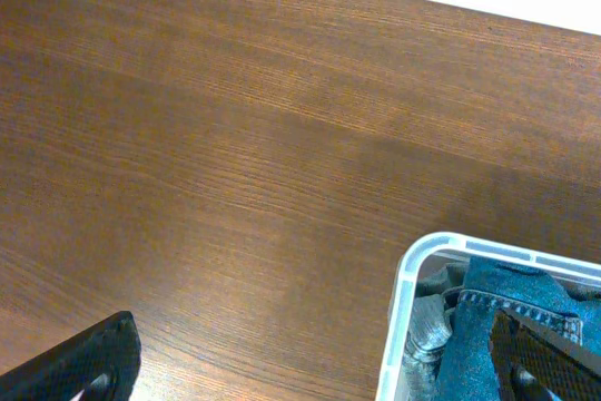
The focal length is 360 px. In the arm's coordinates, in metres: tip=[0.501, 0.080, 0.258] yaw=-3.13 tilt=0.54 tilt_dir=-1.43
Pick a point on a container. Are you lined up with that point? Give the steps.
Container: at (441, 248)
Going straight down, the gripper lands at: (336, 257)
Gap right in the picture ≈ 0.068 m
Gap up in the picture ≈ 0.016 m
Picture right, in the arm's axes = (cos(yaw), sin(yaw)) = (cos(-3.13), sin(-3.13)) = (-1.000, -0.012)
Picture up, in the arm's axes = (-sin(yaw), cos(yaw)) = (0.012, -1.000)
Move = gap right × picture right + gap up × picture up = 0.068 × (-1.000, -0.012) + 0.016 × (0.012, -1.000) = (-0.068, -0.017) m
Goal = tip + move = (0.501, 0.080) + (-0.068, -0.017) = (0.433, 0.063) m
Length of the move = √((-0.068)² + (-0.017)²) = 0.070 m
Lined up (within 0.02 m)? 0.070 ≥ 0.02, so no
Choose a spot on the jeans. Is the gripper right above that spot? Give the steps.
Jeans: at (597, 318)
Going straight down, the gripper lands at: (336, 257)
Gap right in the picture ≈ 0.170 m
Gap up in the picture ≈ -0.026 m
Picture right, in the arm's axes = (cos(yaw), sin(yaw)) = (cos(-3.13), sin(-3.13)) = (-1.000, -0.012)
Picture up, in the arm's axes = (-sin(yaw), cos(yaw)) = (0.012, -1.000)
Move = gap right × picture right + gap up × picture up = 0.170 × (-1.000, -0.012) + (-0.026) × (0.012, -1.000) = (-0.170, 0.024) m
Goal = tip + move = (0.501, 0.080) + (-0.170, 0.024) = (0.331, 0.104) m
Length of the move = √((-0.170)² + 0.024²) = 0.172 m
Lined up (within 0.02 m)? 0.172 ≥ 0.02, so no
